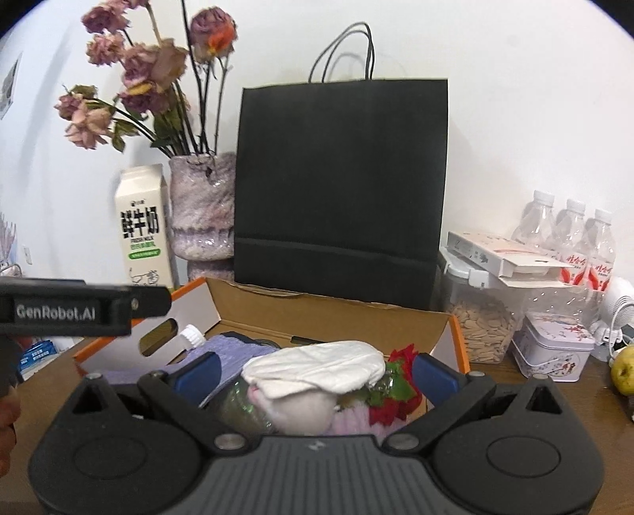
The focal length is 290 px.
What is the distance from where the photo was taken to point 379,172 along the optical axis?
281 mm

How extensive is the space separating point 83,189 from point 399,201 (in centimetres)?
80.0

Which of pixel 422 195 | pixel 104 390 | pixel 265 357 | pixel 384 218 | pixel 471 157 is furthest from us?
pixel 471 157

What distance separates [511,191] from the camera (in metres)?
0.335

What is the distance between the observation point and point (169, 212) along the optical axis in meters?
0.371

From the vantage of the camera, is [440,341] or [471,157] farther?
[471,157]

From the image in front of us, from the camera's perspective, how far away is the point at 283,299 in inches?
13.99

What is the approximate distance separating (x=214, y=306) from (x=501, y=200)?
43.1 cm

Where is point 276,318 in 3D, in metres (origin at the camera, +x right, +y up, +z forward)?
(-0.053, -0.041, 0.370)

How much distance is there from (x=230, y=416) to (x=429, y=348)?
0.761 feet

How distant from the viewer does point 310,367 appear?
181 mm

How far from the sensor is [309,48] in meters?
0.338

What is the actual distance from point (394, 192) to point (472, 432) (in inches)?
10.42

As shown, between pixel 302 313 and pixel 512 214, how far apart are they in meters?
0.325

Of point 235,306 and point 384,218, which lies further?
point 235,306

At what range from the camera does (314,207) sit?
321 mm

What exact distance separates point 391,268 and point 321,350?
0.470 feet

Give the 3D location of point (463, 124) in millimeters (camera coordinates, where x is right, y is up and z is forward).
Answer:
(198, 221, 324)

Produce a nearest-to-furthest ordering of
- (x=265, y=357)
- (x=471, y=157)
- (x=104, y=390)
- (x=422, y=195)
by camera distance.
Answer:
(x=104, y=390), (x=265, y=357), (x=422, y=195), (x=471, y=157)

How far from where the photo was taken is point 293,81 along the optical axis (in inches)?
14.39

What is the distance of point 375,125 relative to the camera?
0.265 meters

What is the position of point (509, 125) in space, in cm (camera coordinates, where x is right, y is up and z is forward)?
(26.5, 22.3, 30.0)

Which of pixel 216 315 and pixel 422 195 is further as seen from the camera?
pixel 216 315
